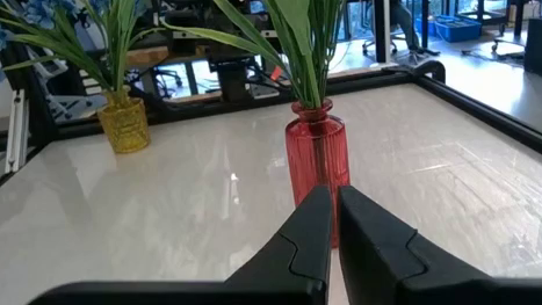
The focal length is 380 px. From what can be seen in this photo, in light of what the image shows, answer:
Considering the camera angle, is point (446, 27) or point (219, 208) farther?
point (446, 27)

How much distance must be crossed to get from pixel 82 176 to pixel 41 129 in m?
0.227

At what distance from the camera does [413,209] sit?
37.5cm

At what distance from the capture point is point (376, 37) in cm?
419.2

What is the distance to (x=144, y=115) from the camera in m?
0.662

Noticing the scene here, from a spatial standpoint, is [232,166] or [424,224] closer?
[424,224]

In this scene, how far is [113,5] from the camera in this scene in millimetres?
567

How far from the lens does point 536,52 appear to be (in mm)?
3134

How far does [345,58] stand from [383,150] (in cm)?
425.7

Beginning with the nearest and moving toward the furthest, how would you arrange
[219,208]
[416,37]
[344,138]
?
[344,138]
[219,208]
[416,37]

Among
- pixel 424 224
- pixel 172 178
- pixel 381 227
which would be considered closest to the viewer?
pixel 381 227

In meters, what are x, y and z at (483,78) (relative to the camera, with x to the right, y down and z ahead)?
(1.988, -0.694, 3.324)

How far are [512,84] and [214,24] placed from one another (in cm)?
336.9

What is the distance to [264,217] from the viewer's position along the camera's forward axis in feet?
1.338

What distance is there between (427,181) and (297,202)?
17.0 centimetres

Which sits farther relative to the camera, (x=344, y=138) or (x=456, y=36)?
(x=456, y=36)

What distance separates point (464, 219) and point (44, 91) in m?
0.728

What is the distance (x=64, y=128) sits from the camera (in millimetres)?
773

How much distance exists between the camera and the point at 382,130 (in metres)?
0.567

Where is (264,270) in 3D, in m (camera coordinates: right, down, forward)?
(-0.001, 0.019, 0.061)

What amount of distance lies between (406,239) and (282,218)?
0.333 meters

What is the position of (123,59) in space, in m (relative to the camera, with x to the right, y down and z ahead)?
(-0.230, -0.146, 0.609)

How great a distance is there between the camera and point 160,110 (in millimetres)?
745
